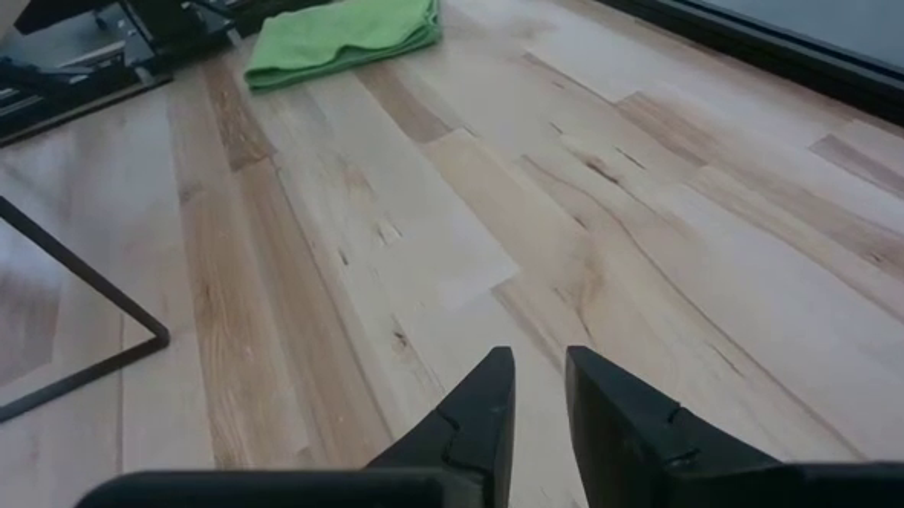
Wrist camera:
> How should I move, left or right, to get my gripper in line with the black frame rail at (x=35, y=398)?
Easy: left.
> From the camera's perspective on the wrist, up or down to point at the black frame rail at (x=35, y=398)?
Camera frame says down.
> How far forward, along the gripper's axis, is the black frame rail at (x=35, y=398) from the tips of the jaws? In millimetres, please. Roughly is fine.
About 140 millimeters, forward only.
